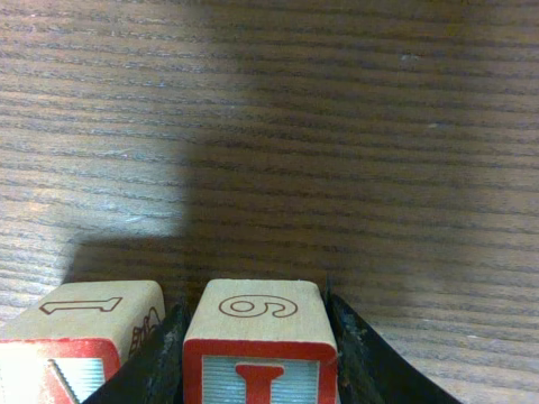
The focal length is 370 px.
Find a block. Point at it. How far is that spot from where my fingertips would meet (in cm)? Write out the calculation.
Where the fingertips would meet: at (249, 334), depth ≈ 9.5 cm
Block: at (259, 342), depth ≈ 7.4 cm
Forward = object depth - fingertip depth = 7.4 - 9.5 = -2.1 cm
Right of the fingertips ≈ 0.2 cm
Down from the fingertips ≈ -0.6 cm
Straight-line distance = √(forward² + right² + down²) = √((-2.1)² + 0.2² + (-0.6)²) = 2.2 cm
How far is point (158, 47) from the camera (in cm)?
9.0
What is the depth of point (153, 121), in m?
0.093
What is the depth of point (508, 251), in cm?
9.4
